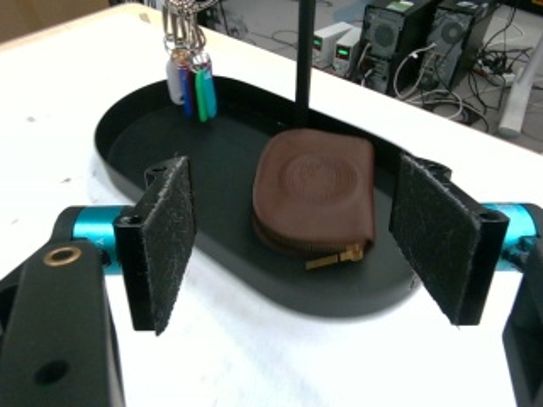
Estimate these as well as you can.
Determine the distance from point [448, 36] to point [80, 221].
[A] 269.8 cm
[B] 163.3 cm
[B] 163.3 cm
Tell me: point [80, 221] or point [372, 382], which is nearer the camera?
[A] point [372, 382]
[B] point [80, 221]
[B] point [80, 221]
the depth at point [379, 34]?
[A] 355.8 cm
[B] 138.6 cm
[C] 570.1 cm
[D] 222.1 cm
[B] 138.6 cm
What is the depth value of point [448, 36]?
[A] 260.1 cm
[B] 140.5 cm
[B] 140.5 cm
Give the range difference of point [404, 56] relative to point [330, 173].
[A] 168.4 cm
[B] 241.5 cm
[C] 117.4 cm
[C] 117.4 cm
